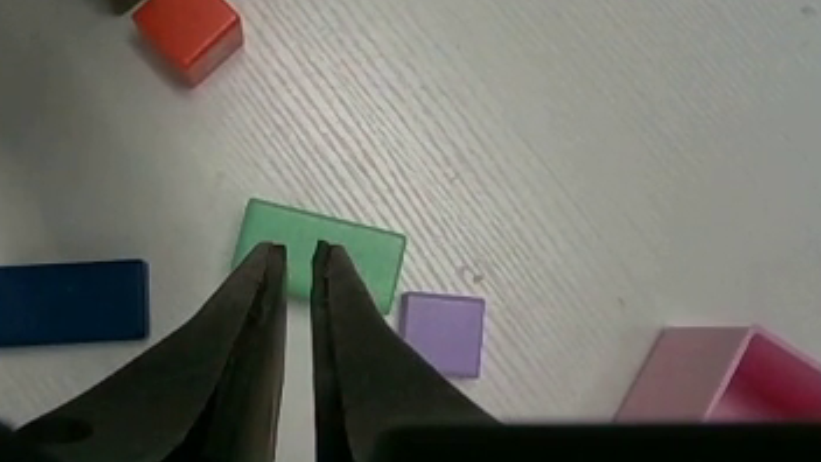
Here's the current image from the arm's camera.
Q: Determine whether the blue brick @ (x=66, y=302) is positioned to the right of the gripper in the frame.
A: no
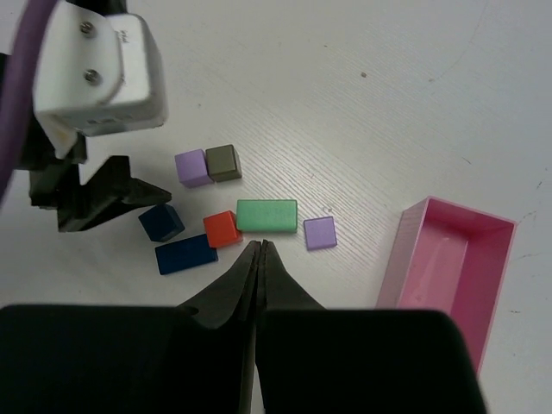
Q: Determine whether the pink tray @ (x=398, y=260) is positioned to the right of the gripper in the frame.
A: yes
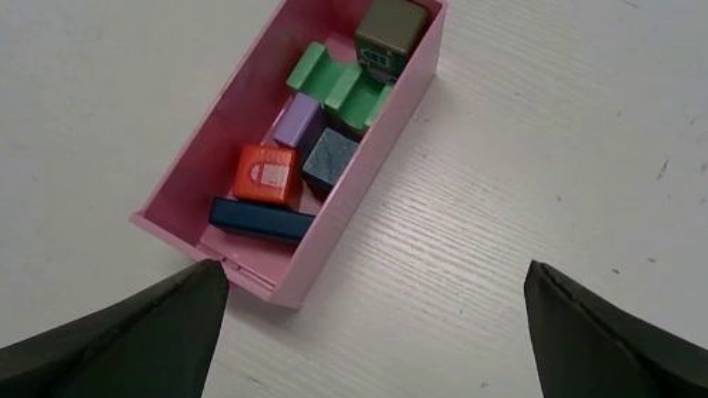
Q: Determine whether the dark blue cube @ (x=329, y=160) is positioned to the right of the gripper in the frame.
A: no
